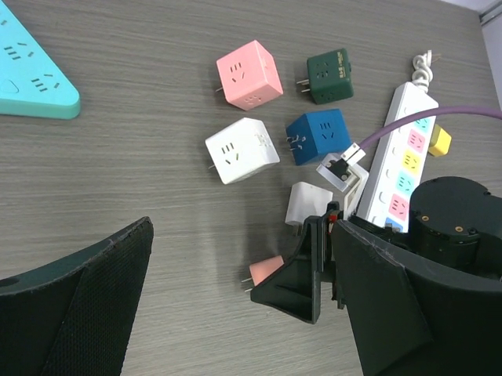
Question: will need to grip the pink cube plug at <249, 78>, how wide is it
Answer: Around 7.6 centimeters.

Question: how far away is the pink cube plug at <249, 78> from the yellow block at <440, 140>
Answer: Around 37.0 centimeters.

